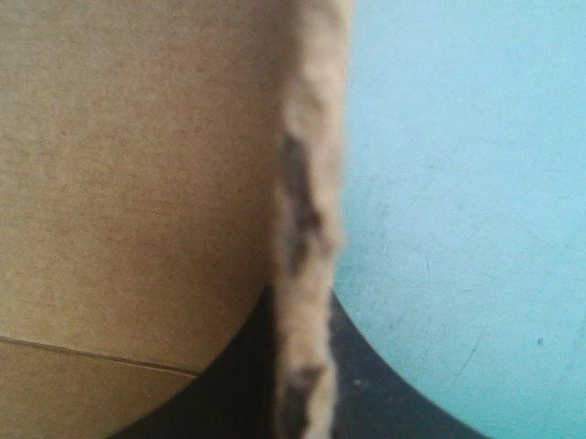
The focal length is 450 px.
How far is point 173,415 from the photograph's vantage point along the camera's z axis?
64 millimetres

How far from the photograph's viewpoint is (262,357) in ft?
0.28

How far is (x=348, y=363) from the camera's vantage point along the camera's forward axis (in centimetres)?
8.2

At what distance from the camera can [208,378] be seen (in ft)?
0.25

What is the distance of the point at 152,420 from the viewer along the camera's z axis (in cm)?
6.2

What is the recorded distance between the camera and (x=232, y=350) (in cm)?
8.5

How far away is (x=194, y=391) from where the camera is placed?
7.1cm

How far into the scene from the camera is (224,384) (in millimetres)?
73

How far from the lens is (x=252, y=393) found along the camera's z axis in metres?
0.07
